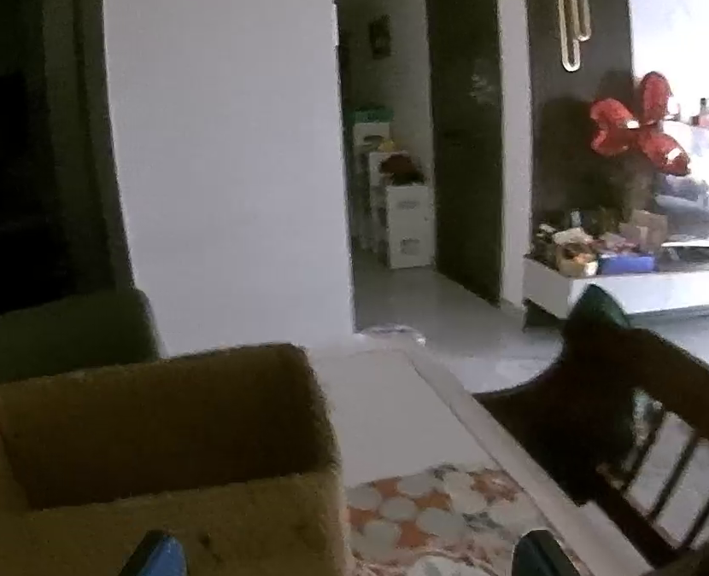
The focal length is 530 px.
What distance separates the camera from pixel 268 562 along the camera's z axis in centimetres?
21.6

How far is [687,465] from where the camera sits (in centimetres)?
44.9

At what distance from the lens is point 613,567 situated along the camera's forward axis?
307 millimetres

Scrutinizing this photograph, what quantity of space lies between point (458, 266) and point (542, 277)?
1.043m

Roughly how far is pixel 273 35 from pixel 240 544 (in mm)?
1343

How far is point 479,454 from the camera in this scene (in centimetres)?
45.7

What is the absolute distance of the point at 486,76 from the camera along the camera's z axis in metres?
2.755

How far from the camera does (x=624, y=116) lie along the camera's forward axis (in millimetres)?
2280

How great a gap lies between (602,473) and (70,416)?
0.571 metres

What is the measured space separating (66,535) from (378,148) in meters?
4.035

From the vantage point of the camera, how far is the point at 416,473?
43.8 centimetres

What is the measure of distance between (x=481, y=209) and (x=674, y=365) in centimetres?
262.0

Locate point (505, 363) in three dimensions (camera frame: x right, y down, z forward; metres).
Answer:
(0.679, 0.324, 2.288)

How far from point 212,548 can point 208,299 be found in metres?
1.276

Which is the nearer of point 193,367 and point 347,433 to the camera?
point 193,367

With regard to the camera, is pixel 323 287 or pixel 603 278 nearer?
pixel 323 287

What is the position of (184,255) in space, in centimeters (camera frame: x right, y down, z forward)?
(-45.7, -9.8, 137.7)

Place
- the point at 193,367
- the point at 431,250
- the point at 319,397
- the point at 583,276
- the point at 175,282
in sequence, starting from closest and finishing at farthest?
the point at 319,397, the point at 193,367, the point at 175,282, the point at 583,276, the point at 431,250

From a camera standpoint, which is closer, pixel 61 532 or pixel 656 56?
pixel 61 532

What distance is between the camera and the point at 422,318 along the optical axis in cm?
287.8

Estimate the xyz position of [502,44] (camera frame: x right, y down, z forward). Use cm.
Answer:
(74.9, -129.2, 246.0)

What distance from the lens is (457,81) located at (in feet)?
10.150

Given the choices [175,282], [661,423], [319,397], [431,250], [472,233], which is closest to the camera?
[319,397]
